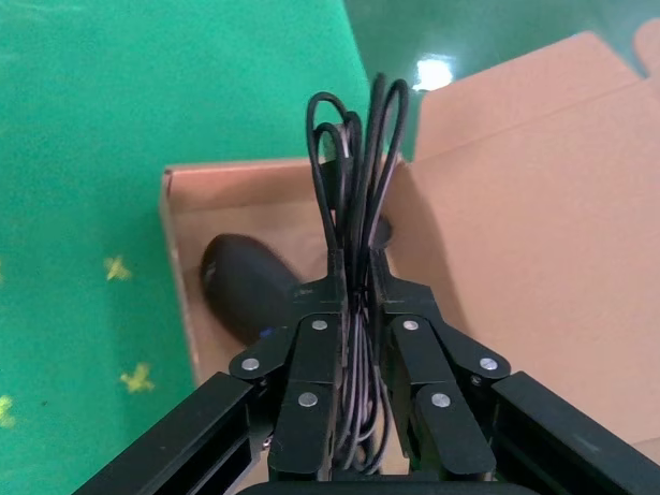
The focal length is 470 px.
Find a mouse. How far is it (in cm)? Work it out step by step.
Location: (244, 285)
Opposite edges: (215, 316), (277, 254)
Size in pixels = sqrt((277 - 215)**2 + (316 - 254)**2) = 88 px
Real size ~ 5.8 cm
Depth = focal length * real size / size in pixels = 470 * 5.8 / 88 = 31.0 cm
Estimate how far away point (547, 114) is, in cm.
35.4
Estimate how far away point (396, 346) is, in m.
0.107
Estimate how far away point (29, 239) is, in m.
0.289
